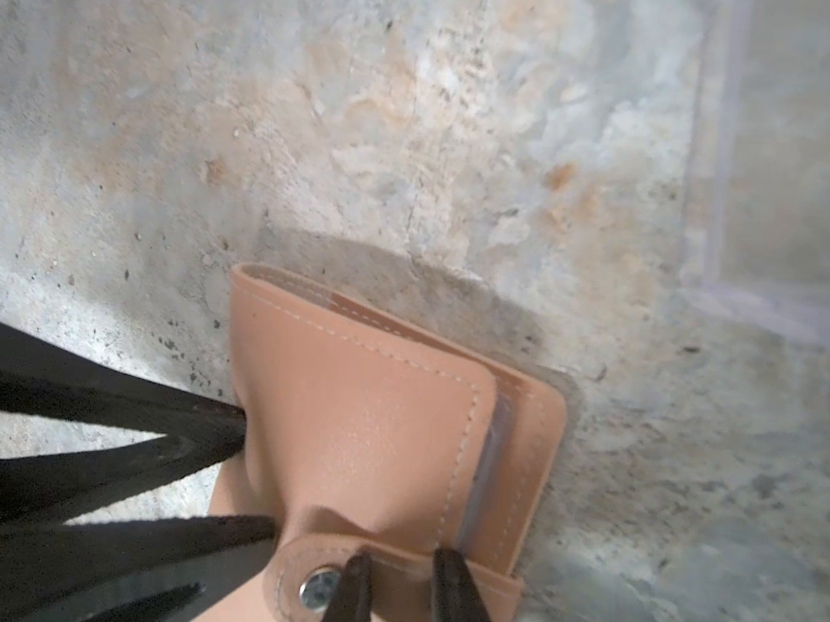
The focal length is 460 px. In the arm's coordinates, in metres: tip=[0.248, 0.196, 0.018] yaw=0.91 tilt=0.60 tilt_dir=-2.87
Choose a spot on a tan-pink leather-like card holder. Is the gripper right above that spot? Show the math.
Tan-pink leather-like card holder: pixel (399, 449)
Spot straight below the gripper: (407, 573)
Error right in the image ≈ -0.005 m
Error up in the image ≈ 0.023 m
Image right, in the arm's axes = (cos(yaw), sin(yaw)) = (cos(0.91), sin(0.91)) = (0.614, 0.790)
Image up, in the arm's axes = (-sin(yaw), cos(yaw)) = (-0.790, 0.614)
Move = error right · image right + error up · image up = -0.005 · (0.614, 0.790) + 0.023 · (-0.790, 0.614) = (-0.021, 0.010) m
Target = tip + move = (0.248, 0.196) + (-0.021, 0.010) = (0.227, 0.206) m
Distance to move = √((-0.021)² + 0.010²) = 0.023 m
Lined up (within 0.02 m)? 0.023 ≥ 0.02, so no
